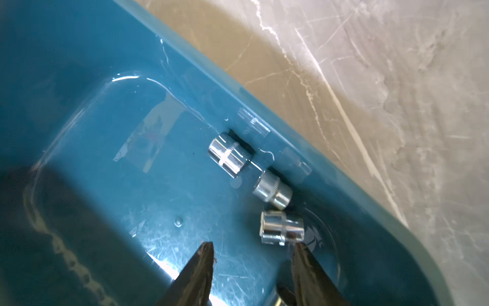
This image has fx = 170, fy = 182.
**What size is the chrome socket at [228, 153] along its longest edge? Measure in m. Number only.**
0.026

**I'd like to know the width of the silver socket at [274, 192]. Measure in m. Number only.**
0.016

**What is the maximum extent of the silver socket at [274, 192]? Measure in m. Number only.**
0.023

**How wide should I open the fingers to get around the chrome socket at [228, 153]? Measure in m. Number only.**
0.018

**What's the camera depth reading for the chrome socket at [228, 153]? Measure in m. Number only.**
0.110

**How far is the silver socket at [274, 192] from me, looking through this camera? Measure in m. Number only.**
0.109

